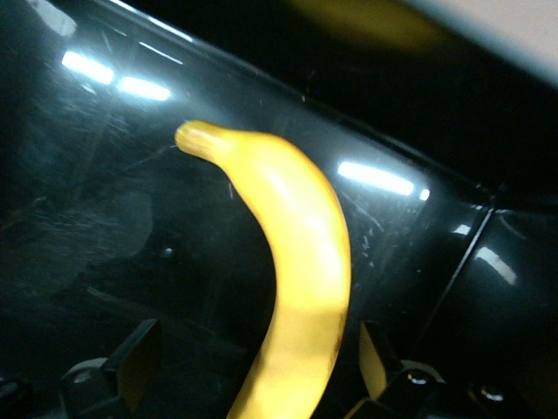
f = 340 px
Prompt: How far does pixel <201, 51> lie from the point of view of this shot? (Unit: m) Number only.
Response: 0.169

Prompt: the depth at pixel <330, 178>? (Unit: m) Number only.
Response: 0.179

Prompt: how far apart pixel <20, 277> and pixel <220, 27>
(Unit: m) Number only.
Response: 0.166

